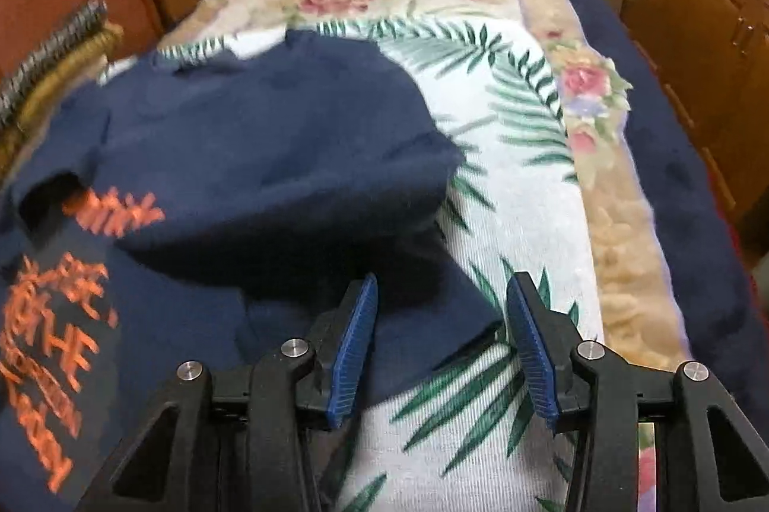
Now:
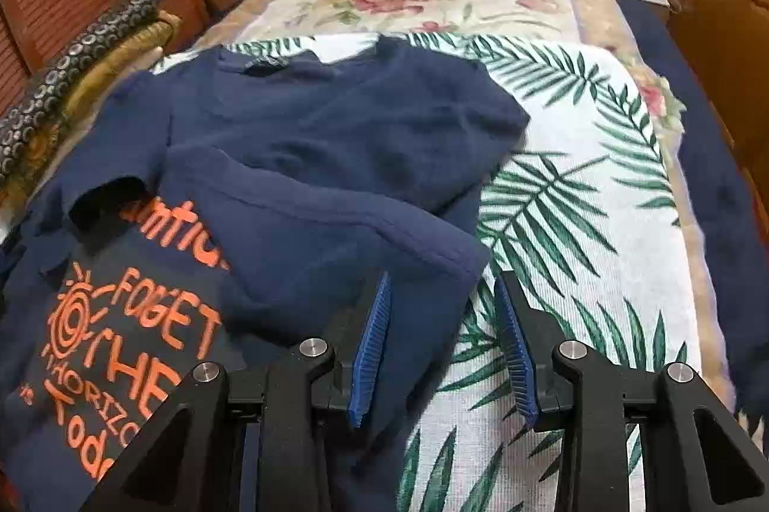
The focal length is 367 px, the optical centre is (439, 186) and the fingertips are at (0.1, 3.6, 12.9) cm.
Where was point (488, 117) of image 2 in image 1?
[376, 94]
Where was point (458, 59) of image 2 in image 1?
[357, 42]
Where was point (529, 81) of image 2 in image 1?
[425, 56]
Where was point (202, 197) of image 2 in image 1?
[131, 187]
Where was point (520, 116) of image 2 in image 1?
[401, 87]
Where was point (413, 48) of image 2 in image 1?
[320, 37]
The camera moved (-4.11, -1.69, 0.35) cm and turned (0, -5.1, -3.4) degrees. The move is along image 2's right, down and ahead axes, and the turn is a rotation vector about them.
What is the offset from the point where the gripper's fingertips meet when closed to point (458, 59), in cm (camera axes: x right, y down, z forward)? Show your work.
Same point in image 1: (357, 42)
Lens distortion: too large to triangulate
Depth ≈ 22.2 cm
Right of the camera ≈ 1.2 cm
Down from the camera ≈ -8.0 cm
From the fingertips = (right, down, depth) − fingertips = (1.2, -8.0, 22.2) − (0.1, 3.6, 12.9) = (1.1, -11.6, 9.3) cm
Between the fingers? no
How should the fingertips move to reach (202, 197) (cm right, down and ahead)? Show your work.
Same point in image 1: (131, 187)
Lens distortion: too large to triangulate
Depth ≈ 17.2 cm
Right of the camera ≈ -13.1 cm
Down from the camera ≈ 0.6 cm
From the fingertips = (right, down, depth) − fingertips = (-13.1, 0.6, 17.2) − (0.1, 3.6, 12.9) = (-13.2, -3.0, 4.3) cm
Between the fingers? no
